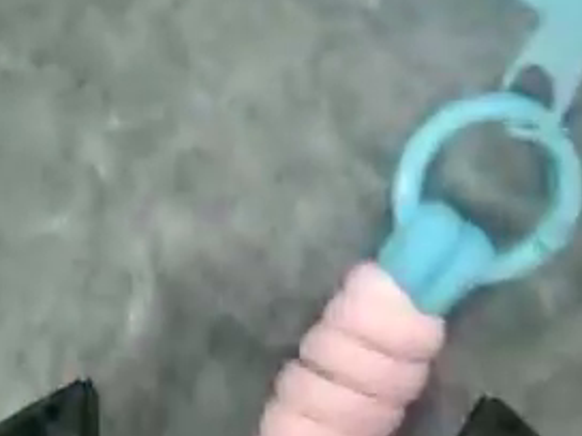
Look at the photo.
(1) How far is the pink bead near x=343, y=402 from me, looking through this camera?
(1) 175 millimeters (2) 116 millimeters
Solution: (2) 116 millimeters
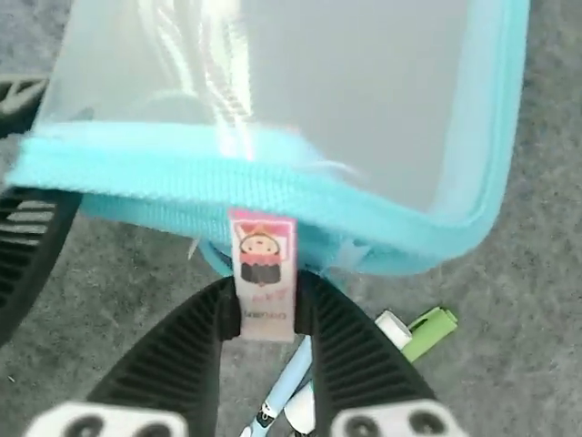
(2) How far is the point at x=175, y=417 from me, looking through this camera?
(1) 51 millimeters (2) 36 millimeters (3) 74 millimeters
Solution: (3) 74 millimeters
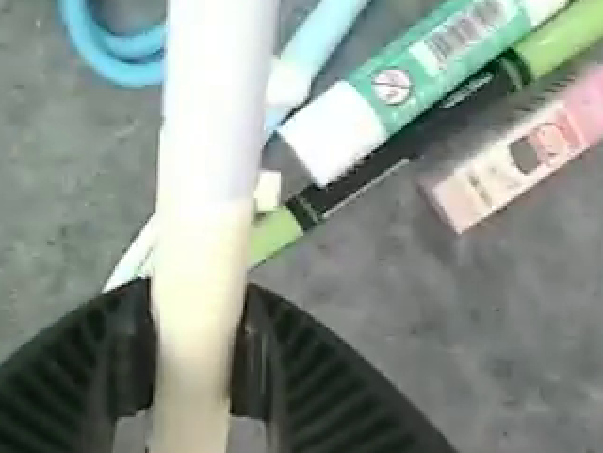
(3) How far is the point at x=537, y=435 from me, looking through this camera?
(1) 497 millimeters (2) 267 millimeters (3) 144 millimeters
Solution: (2) 267 millimeters
